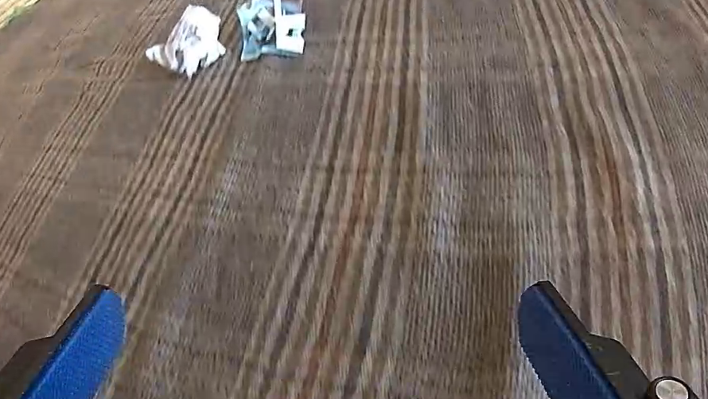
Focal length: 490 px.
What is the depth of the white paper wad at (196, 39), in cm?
34.2
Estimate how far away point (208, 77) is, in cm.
33.5
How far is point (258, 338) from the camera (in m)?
0.192
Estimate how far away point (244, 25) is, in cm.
32.2
